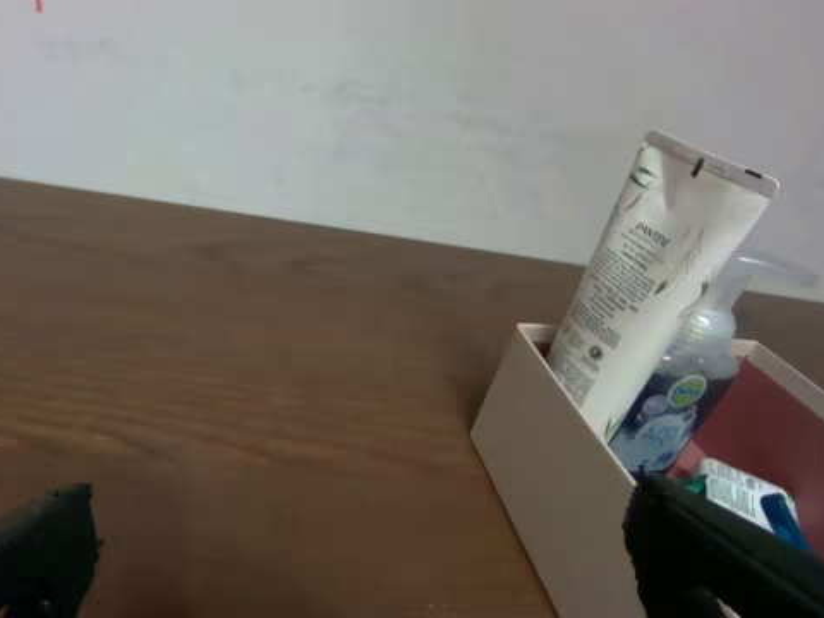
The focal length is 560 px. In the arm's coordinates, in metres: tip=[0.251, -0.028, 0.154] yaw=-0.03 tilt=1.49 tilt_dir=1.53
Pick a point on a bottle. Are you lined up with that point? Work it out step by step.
Bottle: pixel (687, 385)
Where the gripper would land, going straight down: below the picture
Gap right in the picture ≈ 0.213 m
Gap up in the picture ≈ 0.185 m
Picture right, in the arm's axes = (cos(yaw), sin(yaw)) = (cos(-0.03), sin(-0.03)) = (1.000, -0.030)
Picture up, in the arm's axes = (-sin(yaw), cos(yaw)) = (0.030, 1.000)
Move = gap right × picture right + gap up × picture up = 0.213 × (1.000, -0.030) + 0.185 × (0.030, 1.000) = (0.219, 0.179) m
Target = tip + move = (0.251, -0.028) + (0.219, 0.179) = (0.470, 0.151) m
Length of the move = √(0.219² + 0.179²) = 0.283 m
Lined up (within 0.02 m)? 0.283 ≥ 0.02, so no
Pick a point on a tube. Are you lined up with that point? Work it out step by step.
Tube: pixel (696, 198)
Where the gripper would land, going straight down: below the picture
Gap right in the picture ≈ 0.149 m
Gap up in the picture ≈ 0.172 m
Picture right, in the arm's axes = (cos(yaw), sin(yaw)) = (cos(-0.03), sin(-0.03)) = (1.000, -0.030)
Picture up, in the arm's axes = (-sin(yaw), cos(yaw)) = (0.030, 1.000)
Move = gap right × picture right + gap up × picture up = 0.149 × (1.000, -0.030) + 0.172 × (0.030, 1.000) = (0.154, 0.168) m
Target = tip + move = (0.251, -0.028) + (0.154, 0.168) = (0.405, 0.140) m
Length of the move = √(0.154² + 0.168²) = 0.228 m
Lined up (within 0.02 m)? 0.228 ≥ 0.02, so no
